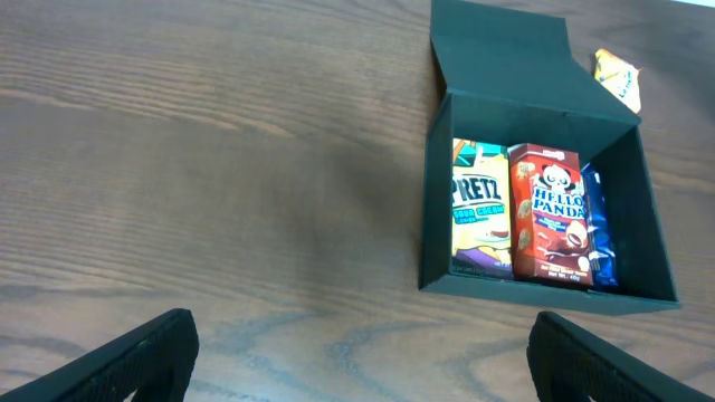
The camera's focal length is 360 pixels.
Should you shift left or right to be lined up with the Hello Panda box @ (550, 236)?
right
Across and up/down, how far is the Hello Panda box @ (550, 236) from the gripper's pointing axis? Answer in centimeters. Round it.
18 to the right / 10 down
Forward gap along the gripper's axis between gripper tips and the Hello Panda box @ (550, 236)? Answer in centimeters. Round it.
22
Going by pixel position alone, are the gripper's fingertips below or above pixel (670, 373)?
above
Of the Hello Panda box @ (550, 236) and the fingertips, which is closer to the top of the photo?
the Hello Panda box @ (550, 236)
